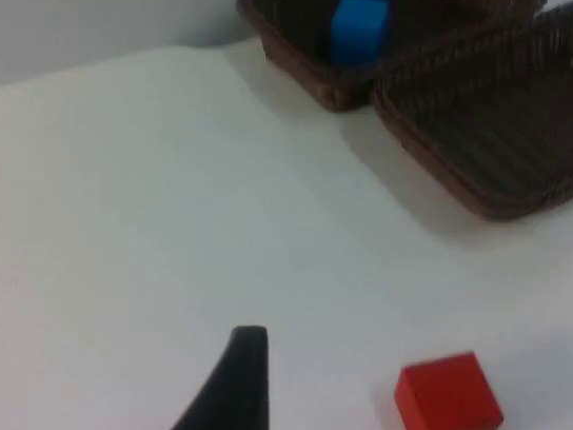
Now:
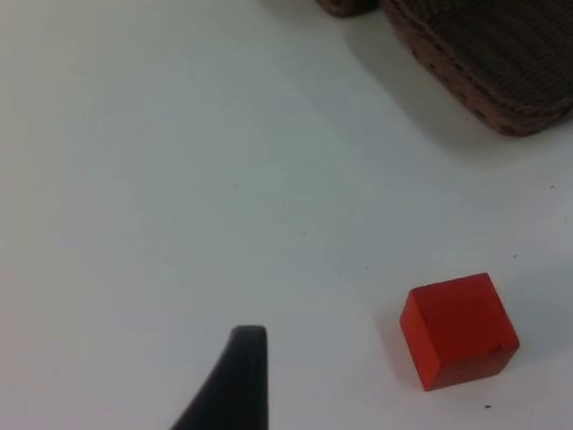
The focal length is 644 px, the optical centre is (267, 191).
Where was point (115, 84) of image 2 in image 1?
[131, 175]
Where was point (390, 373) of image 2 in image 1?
out of view
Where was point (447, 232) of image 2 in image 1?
[437, 312]
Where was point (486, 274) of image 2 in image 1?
[472, 352]
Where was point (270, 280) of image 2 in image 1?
[273, 358]
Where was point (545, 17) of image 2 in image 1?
[522, 113]
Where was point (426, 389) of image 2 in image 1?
out of view
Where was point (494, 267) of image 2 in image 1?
[483, 344]
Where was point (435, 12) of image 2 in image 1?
[422, 109]
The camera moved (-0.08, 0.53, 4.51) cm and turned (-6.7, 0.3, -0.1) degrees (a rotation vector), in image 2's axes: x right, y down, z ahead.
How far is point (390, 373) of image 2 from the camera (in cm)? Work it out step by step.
In image 1: out of view, so can't triangulate
Estimated depth ~ 41.3 cm
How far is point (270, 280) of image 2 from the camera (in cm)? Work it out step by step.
In image 1: (273, 358)
Lens distortion: small
Without the rotation = (273, 358) rotated by (6.7, -0.3, 0.1) degrees = (269, 280)
Shift in x = 269 - 270 = -1 px, too small to triangulate
Estimated depth ~ 45.3 cm
